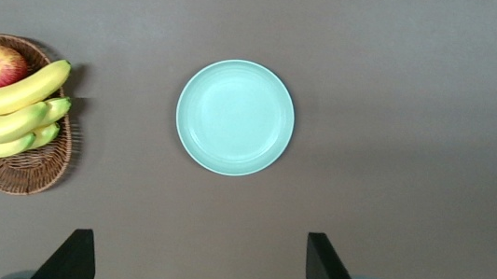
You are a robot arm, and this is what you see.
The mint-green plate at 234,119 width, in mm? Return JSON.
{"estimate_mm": 200}
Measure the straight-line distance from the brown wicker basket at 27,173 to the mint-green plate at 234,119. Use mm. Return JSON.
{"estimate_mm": 388}
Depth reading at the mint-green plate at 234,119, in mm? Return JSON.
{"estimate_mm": 633}
